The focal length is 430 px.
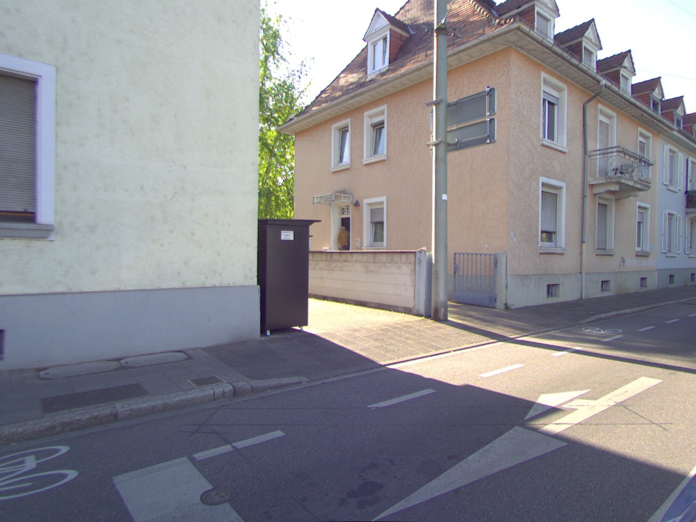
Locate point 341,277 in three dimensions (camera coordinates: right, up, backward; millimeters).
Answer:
(-195, -459, -12418)

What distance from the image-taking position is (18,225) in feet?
17.3

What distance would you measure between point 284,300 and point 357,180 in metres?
10.4

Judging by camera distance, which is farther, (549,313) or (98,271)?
(549,313)

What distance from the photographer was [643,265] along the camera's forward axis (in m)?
18.4

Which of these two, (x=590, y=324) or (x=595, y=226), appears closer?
(x=590, y=324)

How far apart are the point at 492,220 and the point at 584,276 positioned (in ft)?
16.3

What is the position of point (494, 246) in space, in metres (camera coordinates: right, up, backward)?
(4.25, 0.40, -12.34)

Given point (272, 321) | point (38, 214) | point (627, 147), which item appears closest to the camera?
point (38, 214)

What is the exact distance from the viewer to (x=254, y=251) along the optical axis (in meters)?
7.26

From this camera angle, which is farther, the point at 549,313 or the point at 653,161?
the point at 653,161

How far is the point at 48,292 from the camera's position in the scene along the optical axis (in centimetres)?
552

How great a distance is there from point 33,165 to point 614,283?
18.1 metres

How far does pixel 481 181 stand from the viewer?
1266 cm

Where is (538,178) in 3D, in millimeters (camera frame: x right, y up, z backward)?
(5797, 2403, -12860)

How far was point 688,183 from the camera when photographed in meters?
22.5

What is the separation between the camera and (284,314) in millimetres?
7660

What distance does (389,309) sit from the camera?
10.6 metres

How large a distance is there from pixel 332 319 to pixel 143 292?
3.96 meters

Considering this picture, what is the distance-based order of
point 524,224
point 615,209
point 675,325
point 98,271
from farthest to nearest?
1. point 615,209
2. point 524,224
3. point 675,325
4. point 98,271

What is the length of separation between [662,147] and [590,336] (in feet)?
54.6

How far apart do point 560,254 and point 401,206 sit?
547 cm

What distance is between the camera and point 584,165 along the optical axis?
48.2 feet
